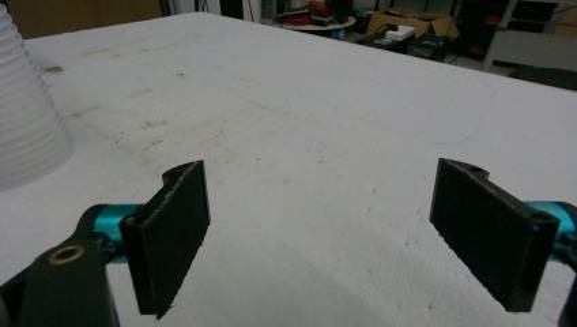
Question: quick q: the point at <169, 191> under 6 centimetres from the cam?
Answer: No

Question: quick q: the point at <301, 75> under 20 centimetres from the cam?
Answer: No

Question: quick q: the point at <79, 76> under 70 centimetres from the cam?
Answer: Yes

